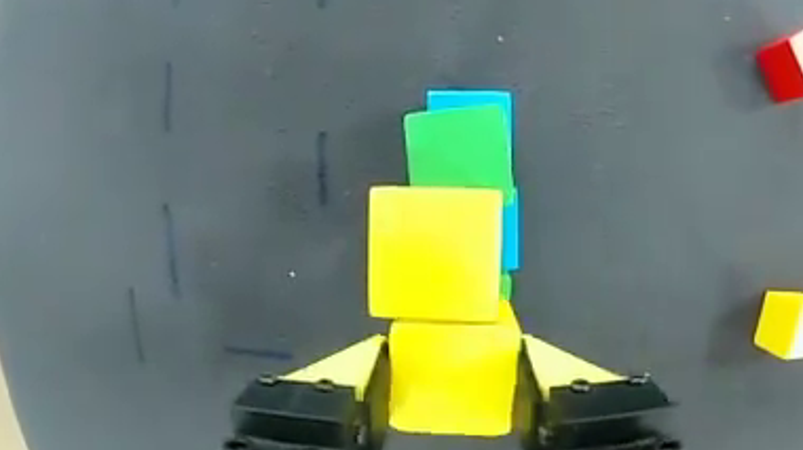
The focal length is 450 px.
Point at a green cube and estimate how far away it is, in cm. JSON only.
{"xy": [457, 144], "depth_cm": 12.8}
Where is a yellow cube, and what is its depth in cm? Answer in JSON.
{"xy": [434, 237], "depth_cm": 9.9}
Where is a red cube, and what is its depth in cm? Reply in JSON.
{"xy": [799, 68], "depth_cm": 15.9}
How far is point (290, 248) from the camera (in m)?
0.187
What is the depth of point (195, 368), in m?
0.186
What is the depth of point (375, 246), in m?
0.101
